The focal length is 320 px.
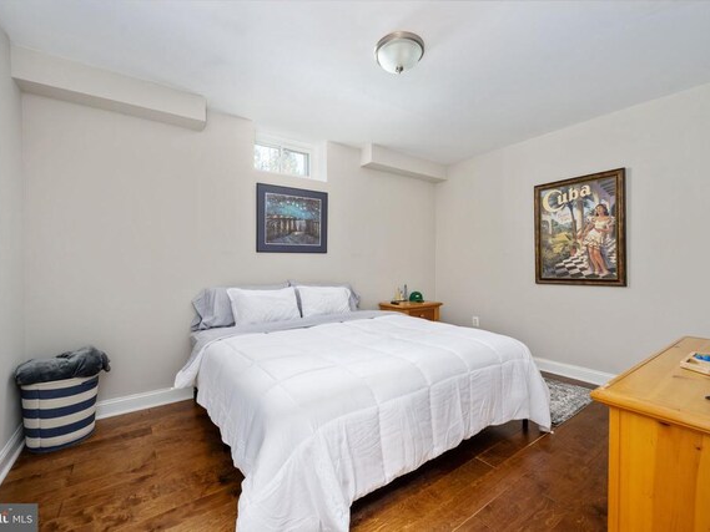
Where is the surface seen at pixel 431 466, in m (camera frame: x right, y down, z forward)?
(0.45, 1.18, 1.91)

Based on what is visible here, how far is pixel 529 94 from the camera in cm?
275

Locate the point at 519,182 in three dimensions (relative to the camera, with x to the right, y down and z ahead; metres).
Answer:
(1.94, -0.99, 3.83)

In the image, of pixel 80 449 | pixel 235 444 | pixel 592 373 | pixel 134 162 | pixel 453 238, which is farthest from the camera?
pixel 453 238

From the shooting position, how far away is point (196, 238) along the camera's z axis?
2.91m

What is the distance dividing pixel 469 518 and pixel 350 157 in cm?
354

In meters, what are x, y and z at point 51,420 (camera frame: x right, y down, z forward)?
(-1.91, 0.97, 2.00)

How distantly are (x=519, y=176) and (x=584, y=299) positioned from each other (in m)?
1.55

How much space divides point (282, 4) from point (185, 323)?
250 centimetres

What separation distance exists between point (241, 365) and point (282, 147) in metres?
2.65

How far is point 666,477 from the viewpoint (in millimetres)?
916

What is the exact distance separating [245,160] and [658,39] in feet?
10.6

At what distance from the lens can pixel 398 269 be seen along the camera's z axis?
4396mm

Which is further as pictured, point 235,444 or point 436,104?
point 436,104

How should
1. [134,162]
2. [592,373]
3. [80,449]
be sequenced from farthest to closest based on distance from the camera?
[592,373], [134,162], [80,449]

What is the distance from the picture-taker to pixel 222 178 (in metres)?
3.05

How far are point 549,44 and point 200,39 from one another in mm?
2267

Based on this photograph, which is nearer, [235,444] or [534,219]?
[235,444]

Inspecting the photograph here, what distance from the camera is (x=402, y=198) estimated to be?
4456 millimetres

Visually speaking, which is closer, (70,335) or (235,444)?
(235,444)

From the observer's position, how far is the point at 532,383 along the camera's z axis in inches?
86.5

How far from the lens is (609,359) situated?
10.4ft

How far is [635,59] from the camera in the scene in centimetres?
229
